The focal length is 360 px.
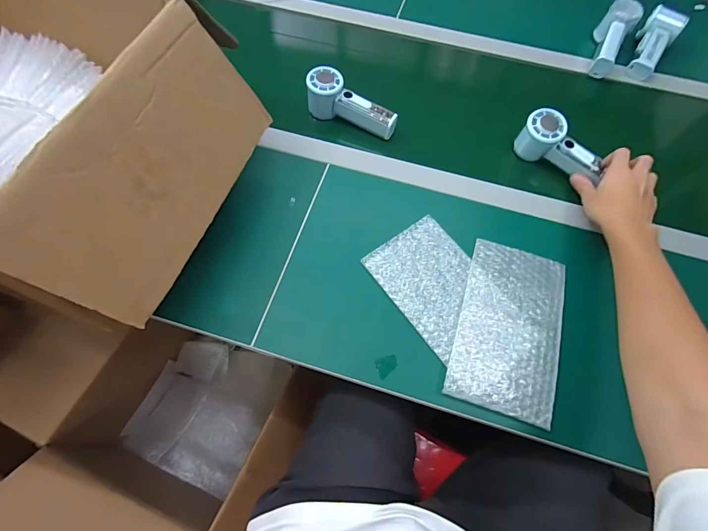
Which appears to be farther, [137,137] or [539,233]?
[539,233]

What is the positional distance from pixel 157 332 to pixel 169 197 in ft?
2.303

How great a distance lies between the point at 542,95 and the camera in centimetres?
72.8

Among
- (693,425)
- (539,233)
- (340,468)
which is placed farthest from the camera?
(539,233)

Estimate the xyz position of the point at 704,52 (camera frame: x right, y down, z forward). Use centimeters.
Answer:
(71.2, -43.3, 72.5)

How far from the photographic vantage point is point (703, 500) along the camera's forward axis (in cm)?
22.0

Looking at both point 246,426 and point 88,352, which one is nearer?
point 88,352

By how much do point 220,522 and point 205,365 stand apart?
46.5 cm

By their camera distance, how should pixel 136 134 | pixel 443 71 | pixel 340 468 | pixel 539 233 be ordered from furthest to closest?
pixel 443 71 > pixel 539 233 > pixel 340 468 > pixel 136 134

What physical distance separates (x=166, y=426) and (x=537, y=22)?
153.2 centimetres

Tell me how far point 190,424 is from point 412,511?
0.799 metres

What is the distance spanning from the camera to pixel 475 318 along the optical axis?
17.45 inches

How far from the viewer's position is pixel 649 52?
628 mm

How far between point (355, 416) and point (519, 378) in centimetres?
20.1

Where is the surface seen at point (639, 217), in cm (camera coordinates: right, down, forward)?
(34.0, -5.7, 42.5)

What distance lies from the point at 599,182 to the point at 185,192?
53.3 cm

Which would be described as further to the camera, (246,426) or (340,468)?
(246,426)

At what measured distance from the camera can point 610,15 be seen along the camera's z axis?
2.143ft

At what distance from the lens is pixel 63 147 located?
29.7 centimetres

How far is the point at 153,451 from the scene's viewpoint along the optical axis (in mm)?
930

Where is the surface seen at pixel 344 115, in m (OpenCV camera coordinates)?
(-0.015, -0.243, 0.580)

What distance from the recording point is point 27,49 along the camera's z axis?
0.449 metres

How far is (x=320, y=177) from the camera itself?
54.9cm
